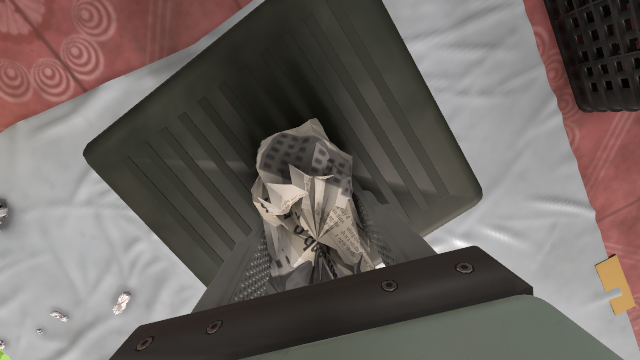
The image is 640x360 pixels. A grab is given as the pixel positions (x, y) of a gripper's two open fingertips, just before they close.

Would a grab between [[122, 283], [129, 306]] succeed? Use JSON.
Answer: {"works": false, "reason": "slips"}

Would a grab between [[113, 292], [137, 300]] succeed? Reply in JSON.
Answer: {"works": true}

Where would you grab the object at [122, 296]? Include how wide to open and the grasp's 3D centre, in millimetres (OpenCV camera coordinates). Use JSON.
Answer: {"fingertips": [[106, 294], [140, 305]], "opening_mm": 72, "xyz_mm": [-416, 254, 485]}

